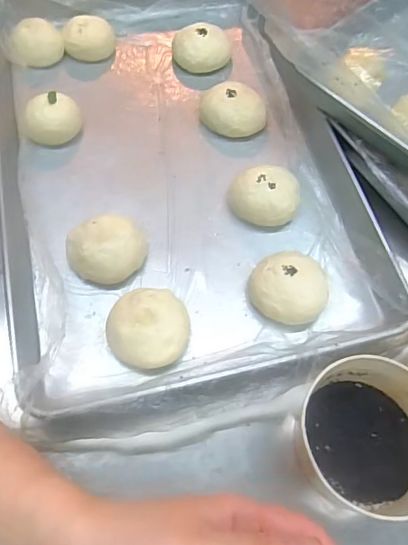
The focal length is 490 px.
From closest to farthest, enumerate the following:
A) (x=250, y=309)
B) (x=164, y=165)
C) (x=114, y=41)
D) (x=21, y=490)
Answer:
(x=21, y=490), (x=250, y=309), (x=164, y=165), (x=114, y=41)

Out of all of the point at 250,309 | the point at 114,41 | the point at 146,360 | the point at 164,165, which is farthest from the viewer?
the point at 114,41

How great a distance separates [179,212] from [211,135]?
0.136 m

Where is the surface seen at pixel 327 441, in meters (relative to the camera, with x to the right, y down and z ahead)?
(0.119, 0.162, 0.484)

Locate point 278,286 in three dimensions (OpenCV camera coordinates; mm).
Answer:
(79, 15, 527)

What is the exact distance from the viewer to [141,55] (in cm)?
72.1

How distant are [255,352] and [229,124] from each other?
0.313 meters

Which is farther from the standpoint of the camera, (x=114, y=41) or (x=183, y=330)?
(x=114, y=41)

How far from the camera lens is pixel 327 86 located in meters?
0.584

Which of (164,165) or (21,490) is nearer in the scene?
(21,490)

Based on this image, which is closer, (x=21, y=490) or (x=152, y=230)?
(x=21, y=490)

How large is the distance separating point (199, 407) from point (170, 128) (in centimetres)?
38.1

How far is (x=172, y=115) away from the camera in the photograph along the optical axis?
2.218ft

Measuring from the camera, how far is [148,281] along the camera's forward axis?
1.843ft

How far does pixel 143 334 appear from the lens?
19.18 inches

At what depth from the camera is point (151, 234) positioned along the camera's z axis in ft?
1.929

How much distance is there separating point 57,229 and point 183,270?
0.517 feet

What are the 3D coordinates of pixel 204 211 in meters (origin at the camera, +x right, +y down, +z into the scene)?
(0.001, -0.075, 0.602)

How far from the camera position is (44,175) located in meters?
0.603

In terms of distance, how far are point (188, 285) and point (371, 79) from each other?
345 millimetres

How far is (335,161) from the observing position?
0.609 metres

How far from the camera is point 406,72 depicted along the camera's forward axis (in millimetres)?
601

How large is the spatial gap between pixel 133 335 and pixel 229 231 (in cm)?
18.2
